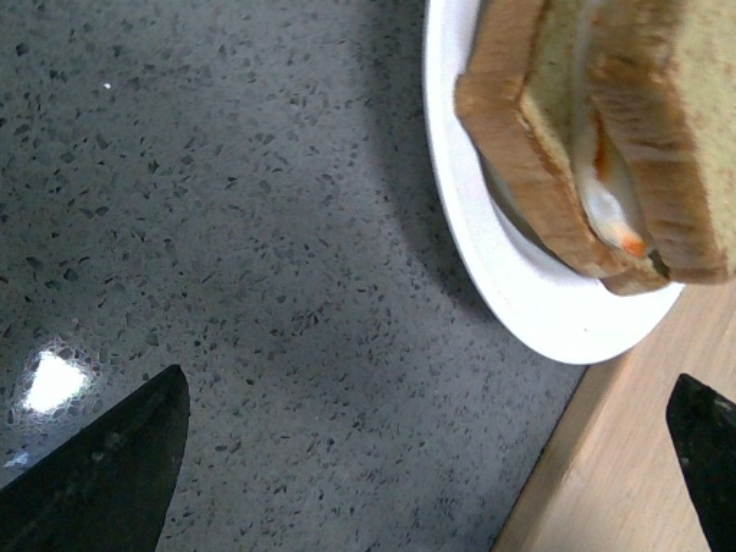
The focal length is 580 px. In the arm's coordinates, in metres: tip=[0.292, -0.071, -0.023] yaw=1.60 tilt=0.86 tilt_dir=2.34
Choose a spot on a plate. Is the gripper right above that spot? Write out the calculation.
Plate: pixel (563, 314)
Where the gripper would land: (237, 355)
Error right in the picture ≈ 0.113 m
Error up in the picture ≈ 0.012 m
Picture right, in the arm's axes = (cos(yaw), sin(yaw)) = (cos(1.60), sin(1.60)) = (-0.029, 1.000)
Picture up, in the arm's axes = (-sin(yaw), cos(yaw)) = (-1.000, -0.029)
Move = error right × picture right + error up × picture up = 0.113 × (-0.029, 1.000) + 0.012 × (-1.000, -0.029) = (-0.015, 0.113) m
Goal = tip + move = (0.292, -0.071) + (-0.015, 0.113) = (0.277, 0.042) m
Distance to move = √((-0.015)² + 0.113²) = 0.114 m
Lined up (within 0.02 m)? 0.114 ≥ 0.02, so no
